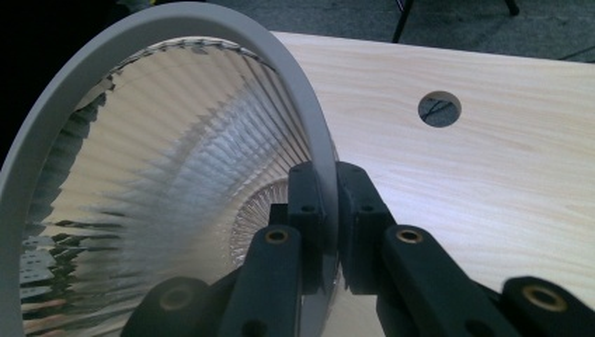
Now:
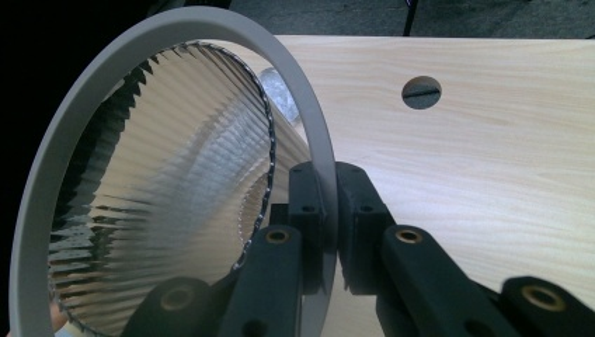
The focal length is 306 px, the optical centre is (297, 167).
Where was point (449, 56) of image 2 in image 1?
[469, 72]
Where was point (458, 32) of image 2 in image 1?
[445, 41]
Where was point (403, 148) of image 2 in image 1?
[419, 168]
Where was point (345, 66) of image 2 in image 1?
[355, 73]
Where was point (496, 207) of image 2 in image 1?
[520, 239]
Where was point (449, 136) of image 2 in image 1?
[470, 159]
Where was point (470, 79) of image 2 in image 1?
[492, 98]
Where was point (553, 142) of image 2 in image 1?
[580, 172]
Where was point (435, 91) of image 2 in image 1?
[451, 109]
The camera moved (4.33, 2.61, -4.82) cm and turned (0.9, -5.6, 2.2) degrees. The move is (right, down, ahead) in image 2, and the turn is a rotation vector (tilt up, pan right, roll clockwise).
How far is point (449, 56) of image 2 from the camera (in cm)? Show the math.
In image 1: (469, 72)
Lens distortion: small
With the camera's turn undone = (469, 72) rotated by (-0.9, 5.6, -2.2) degrees = (506, 64)
Shift in x = 506 - 449 = 57 px
Pixels from centre = 506 - 297 = 209 px
Depth = (focal length * move right - pixels from centre * move ahead) / shift = (306 * 4.33 - 209 * (-4.82)) / 57 = (1324.98 - (-1007.38)) / 57 = 2332.36 / 57 = 40.9 cm
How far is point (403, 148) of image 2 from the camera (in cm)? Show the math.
In image 1: (419, 168)
Lens distortion: small
With the camera's turn undone = (419, 168) rotated by (-0.9, 5.6, -2.2) degrees = (455, 167)
Shift in x = 455 - 403 = 52 px
Pixels from centre = 455 - 297 = 158 px
Depth = (focal length * move right - pixels from centre * move ahead) / shift = (306 * 4.33 - 158 * (-4.82)) / 52 = (1324.98 - (-761.56)) / 52 = 2086.54 / 52 = 40.1 cm
